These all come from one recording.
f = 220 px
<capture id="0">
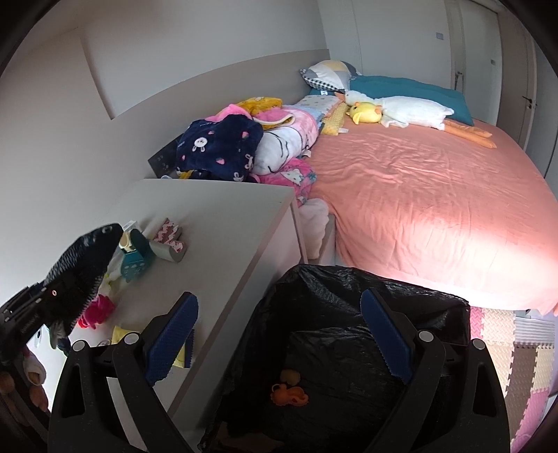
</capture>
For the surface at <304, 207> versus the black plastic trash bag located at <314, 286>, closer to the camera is the black plastic trash bag located at <314, 286>.
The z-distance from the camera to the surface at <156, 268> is 0.288 m.
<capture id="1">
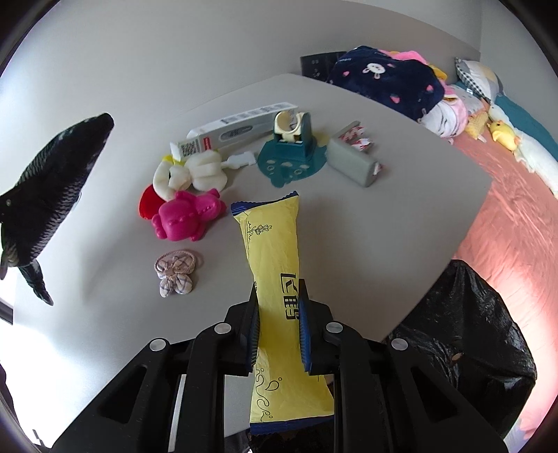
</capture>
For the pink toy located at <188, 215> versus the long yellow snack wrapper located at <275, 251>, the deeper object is the pink toy.
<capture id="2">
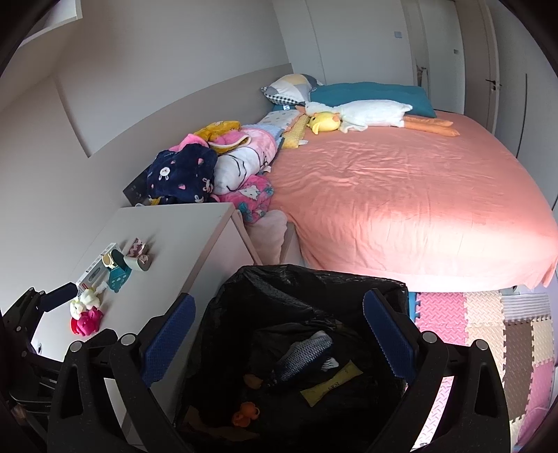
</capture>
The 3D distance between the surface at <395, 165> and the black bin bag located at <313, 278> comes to 0.792 m.
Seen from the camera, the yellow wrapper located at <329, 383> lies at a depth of 0.367 m.
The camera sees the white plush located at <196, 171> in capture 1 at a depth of 0.191 m.
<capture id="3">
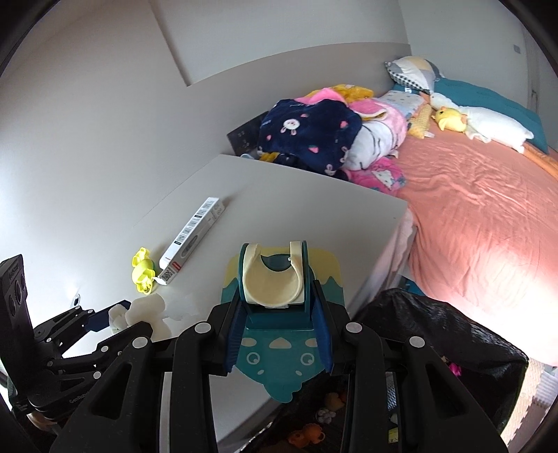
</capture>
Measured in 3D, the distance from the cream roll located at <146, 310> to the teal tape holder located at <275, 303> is 0.124 m.
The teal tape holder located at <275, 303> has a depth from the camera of 0.094 m.
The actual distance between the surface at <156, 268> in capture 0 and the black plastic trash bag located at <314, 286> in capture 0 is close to 0.258 m.
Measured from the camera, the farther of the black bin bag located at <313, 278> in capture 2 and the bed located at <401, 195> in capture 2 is the bed.
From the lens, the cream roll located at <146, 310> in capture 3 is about 0.144 m away.
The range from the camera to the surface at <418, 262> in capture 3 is 0.648 m.
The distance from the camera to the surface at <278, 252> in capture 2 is 0.693 m.
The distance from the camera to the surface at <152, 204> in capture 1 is 0.196 m.
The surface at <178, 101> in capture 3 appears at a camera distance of 0.406 m.
